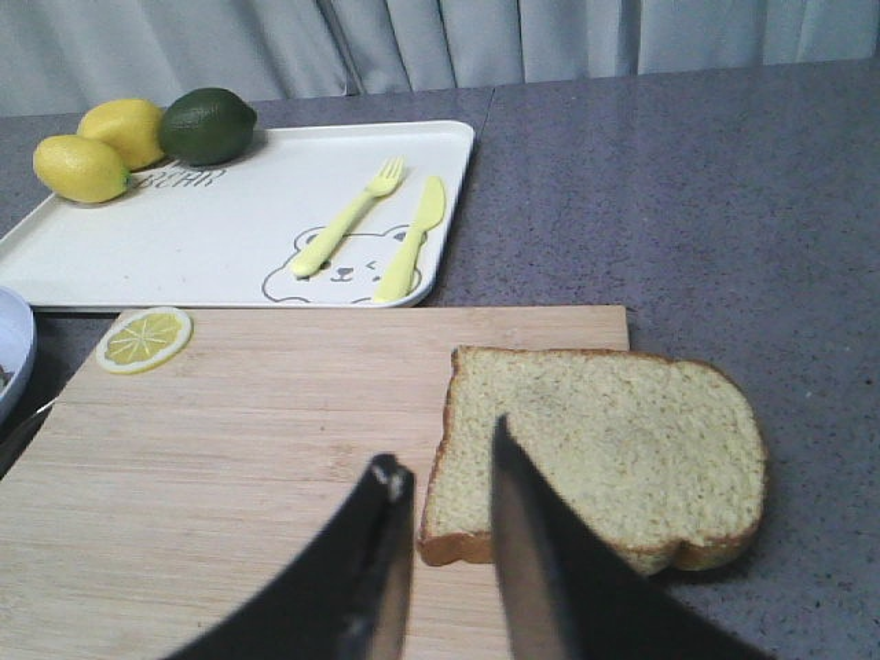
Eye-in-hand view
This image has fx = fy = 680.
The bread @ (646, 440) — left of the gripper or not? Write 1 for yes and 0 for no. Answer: 0
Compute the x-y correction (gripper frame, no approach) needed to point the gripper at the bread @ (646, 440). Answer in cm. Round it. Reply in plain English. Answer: Shift 9cm to the right and 9cm down.
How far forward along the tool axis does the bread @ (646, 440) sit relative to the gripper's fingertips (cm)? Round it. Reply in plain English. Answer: 17cm or so.
